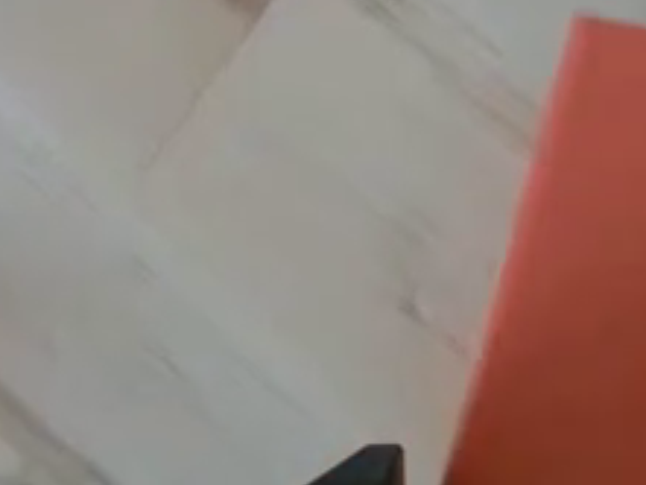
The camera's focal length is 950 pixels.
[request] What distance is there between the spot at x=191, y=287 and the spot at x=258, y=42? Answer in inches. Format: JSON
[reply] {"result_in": 1.5}
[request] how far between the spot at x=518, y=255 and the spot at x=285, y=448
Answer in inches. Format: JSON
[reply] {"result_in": 2.2}
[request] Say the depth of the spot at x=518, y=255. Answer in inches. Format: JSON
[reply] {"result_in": 3.9}
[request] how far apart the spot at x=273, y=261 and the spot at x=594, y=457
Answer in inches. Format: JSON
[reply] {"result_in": 2.4}
